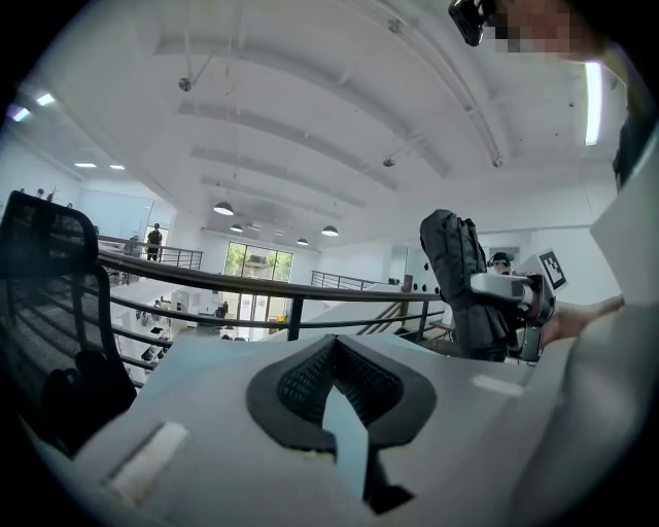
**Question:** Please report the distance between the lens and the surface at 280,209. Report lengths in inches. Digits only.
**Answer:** 223.0

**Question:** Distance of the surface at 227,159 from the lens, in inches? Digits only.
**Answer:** 126.5

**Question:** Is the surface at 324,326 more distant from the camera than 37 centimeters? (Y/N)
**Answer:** Y

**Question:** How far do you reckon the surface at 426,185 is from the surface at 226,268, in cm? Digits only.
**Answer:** 740.7

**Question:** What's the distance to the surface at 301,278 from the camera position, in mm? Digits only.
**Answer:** 5925

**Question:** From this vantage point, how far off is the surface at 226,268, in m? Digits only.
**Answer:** 5.569

